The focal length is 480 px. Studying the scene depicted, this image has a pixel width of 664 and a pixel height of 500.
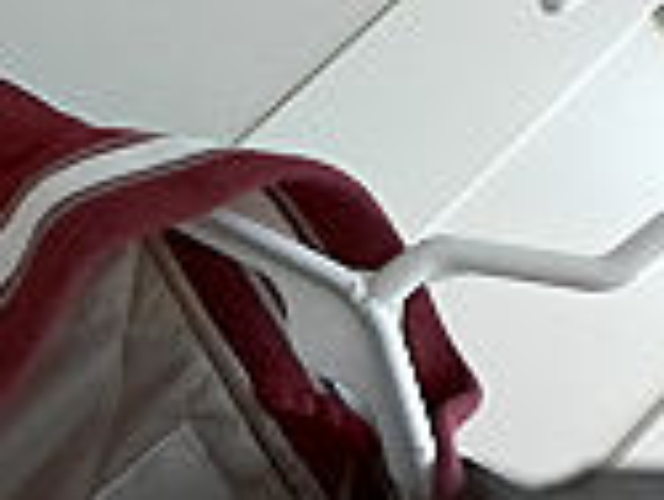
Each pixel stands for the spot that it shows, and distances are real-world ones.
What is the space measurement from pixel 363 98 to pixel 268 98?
60 millimetres

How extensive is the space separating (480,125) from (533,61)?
0.199 ft

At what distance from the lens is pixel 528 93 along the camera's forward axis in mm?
327

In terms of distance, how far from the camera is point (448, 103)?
0.312m

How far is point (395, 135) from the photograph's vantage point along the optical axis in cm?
30.4

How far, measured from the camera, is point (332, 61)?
30.0cm

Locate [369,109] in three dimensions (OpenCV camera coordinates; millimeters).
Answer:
(23, -88, 302)

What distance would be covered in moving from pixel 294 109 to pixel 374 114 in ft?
0.165

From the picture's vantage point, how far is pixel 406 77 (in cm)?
30.8

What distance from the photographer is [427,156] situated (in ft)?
1.012

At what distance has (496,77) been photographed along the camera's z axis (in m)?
0.322

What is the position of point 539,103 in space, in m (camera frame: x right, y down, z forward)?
(0.140, -0.099, 0.330)

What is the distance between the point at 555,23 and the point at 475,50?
66 millimetres

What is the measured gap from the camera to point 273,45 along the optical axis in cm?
29.4

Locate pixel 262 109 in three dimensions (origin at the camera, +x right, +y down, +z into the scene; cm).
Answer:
(-4.2, -8.5, 28.8)

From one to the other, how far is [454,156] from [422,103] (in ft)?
0.130

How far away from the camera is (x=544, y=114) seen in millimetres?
331
